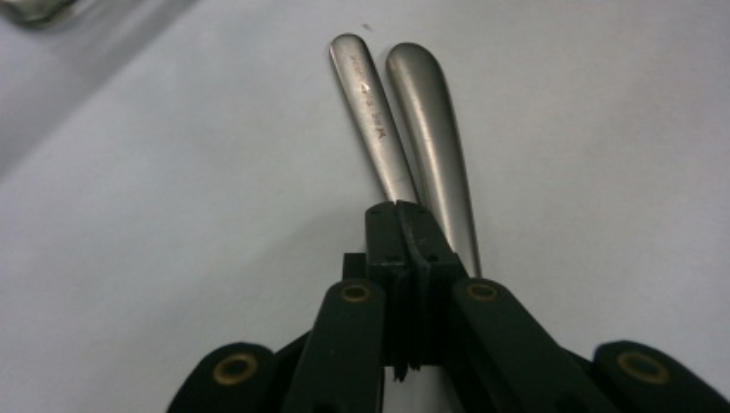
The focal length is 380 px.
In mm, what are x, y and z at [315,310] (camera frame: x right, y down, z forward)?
(-14, 29, 106)

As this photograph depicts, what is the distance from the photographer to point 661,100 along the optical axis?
13.8 centimetres

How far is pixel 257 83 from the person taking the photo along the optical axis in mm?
118

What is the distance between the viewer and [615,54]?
5.48 inches

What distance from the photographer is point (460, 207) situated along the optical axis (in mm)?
98

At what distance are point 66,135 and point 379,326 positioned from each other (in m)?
0.11

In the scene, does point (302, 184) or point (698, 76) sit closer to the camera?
point (302, 184)

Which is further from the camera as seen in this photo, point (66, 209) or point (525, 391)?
point (66, 209)

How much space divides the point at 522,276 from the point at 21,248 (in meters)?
0.14

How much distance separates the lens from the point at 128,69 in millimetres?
114

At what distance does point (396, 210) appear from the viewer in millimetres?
93

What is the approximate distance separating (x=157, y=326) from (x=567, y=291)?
0.12 meters

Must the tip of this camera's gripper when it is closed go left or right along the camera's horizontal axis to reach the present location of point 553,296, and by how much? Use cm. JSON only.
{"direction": "right", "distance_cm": 5.0}

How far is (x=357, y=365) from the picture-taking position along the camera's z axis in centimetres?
5.2

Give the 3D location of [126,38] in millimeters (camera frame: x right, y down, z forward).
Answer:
(-74, -53, 115)

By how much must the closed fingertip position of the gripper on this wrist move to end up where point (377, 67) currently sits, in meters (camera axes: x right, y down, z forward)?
(-0.005, -0.054, 0.011)

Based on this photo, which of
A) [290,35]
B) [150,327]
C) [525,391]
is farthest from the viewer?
[290,35]

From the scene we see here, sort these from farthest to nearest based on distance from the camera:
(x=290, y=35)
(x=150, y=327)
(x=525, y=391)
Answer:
(x=290, y=35)
(x=150, y=327)
(x=525, y=391)

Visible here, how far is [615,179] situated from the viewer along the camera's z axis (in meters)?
0.13

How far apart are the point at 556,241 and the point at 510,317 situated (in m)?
0.07

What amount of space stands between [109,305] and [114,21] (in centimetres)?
8.7

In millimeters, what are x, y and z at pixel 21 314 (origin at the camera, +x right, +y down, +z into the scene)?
(-89, 28, 96)

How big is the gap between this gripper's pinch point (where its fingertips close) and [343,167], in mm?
26

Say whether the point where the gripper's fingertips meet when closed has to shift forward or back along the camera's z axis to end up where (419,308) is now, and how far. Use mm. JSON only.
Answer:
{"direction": "back", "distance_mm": 38}

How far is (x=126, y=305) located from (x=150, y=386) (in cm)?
2.2

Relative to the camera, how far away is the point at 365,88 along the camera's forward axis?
0.12 m

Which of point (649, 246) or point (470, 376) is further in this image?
point (649, 246)
